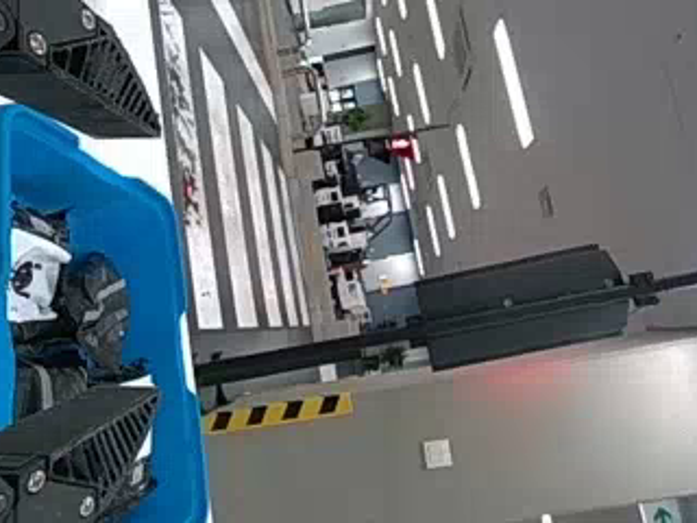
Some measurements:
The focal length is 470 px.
When the surface at (170, 299) and the surface at (347, 299) are compared by camera distance, the farther is the surface at (347, 299).
Of the surface at (665, 242) and the surface at (260, 465), the more distant from the viewpoint is the surface at (665, 242).
Comparing how far the surface at (628, 171) and the surface at (401, 460) are from the camera, the nearer is the surface at (401, 460).
